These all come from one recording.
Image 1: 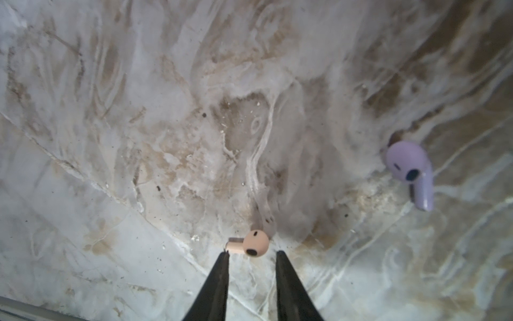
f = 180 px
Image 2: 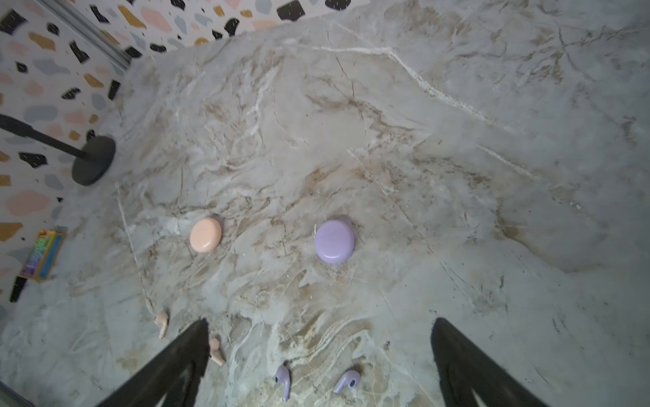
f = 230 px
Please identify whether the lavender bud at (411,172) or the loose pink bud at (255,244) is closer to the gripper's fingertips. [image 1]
the loose pink bud

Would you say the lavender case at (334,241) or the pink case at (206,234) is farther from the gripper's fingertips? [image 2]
the pink case

